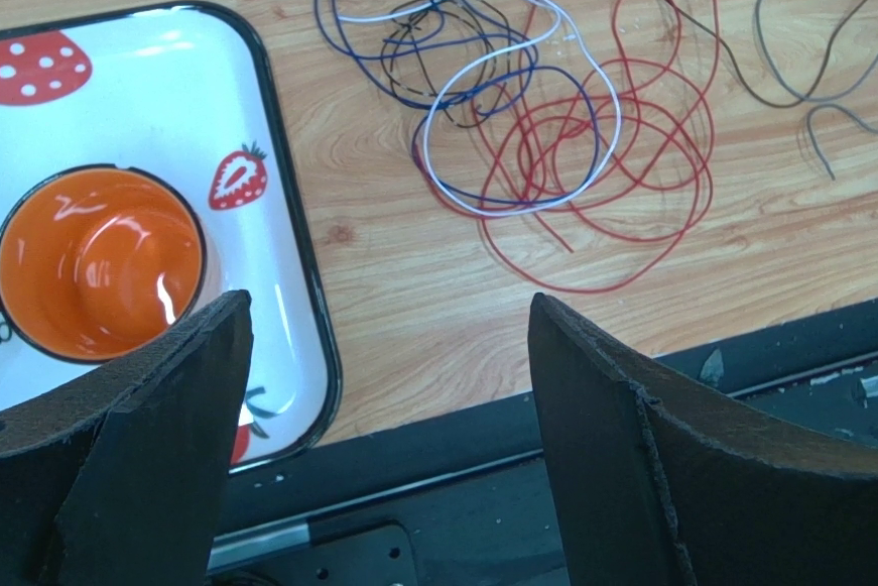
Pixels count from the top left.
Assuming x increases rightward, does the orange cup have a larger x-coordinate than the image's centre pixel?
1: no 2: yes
1
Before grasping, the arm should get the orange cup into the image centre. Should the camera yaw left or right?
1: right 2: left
2
